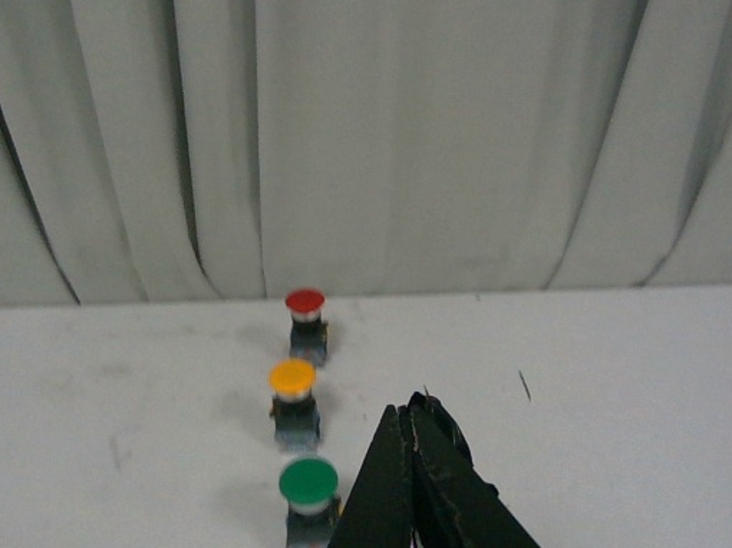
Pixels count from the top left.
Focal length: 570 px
What's the as-the-crow-flies distance from the spot at (329,247) to the spot at (600,207)? [cm] -> Roughly 28.9 centimetres in a straight line.
What's the z-distance of the spot at (650,515) from the camera? [cm] -> That's 43.0 centimetres.
What distance is the spot at (630,367) from the camera at? [cm] -> 57.7 centimetres from the camera.
